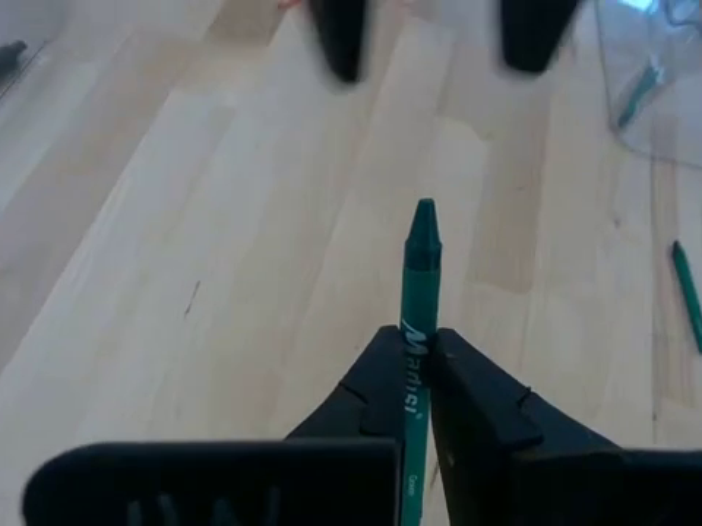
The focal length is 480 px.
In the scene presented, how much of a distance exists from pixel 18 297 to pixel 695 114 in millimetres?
547

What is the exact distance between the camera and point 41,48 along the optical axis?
0.340m

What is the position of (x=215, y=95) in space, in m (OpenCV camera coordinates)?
(-0.097, -0.121, 0.347)

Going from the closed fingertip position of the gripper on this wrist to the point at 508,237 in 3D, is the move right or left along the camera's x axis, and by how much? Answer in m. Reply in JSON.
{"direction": "right", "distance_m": 0.098}

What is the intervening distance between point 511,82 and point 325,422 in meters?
0.408

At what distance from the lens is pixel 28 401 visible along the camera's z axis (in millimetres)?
252

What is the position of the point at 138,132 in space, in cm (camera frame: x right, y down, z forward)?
(-14.3, -8.8, 32.6)

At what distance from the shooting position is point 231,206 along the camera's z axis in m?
0.314

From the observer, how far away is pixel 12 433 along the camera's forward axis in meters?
0.245

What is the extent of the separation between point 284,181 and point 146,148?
93mm

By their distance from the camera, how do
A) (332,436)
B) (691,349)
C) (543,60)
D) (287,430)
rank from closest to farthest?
(332,436) < (543,60) < (287,430) < (691,349)

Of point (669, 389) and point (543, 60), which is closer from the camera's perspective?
point (543, 60)

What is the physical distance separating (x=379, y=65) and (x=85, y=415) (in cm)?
31.9

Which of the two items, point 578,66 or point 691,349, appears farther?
point 578,66

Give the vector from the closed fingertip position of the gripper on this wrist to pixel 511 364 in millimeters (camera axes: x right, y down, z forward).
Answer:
(88, 45, 191)

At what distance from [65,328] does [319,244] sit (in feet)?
0.501

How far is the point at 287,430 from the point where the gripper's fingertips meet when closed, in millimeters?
180

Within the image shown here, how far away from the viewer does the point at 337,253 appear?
0.312 meters

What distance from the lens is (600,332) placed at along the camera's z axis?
31.8 cm

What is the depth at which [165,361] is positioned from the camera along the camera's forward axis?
0.270 m

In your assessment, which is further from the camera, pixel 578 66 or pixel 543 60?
pixel 578 66

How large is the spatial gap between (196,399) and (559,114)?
0.356m

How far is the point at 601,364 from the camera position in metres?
0.309

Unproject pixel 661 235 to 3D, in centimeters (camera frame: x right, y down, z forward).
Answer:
(24.7, -2.2, 36.2)

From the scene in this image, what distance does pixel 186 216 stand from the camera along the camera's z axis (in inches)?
12.08

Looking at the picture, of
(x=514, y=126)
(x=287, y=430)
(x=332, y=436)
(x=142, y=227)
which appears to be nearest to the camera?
(x=332, y=436)

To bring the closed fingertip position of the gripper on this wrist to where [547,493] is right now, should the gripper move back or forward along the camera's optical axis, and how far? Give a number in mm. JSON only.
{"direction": "back", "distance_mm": 65}
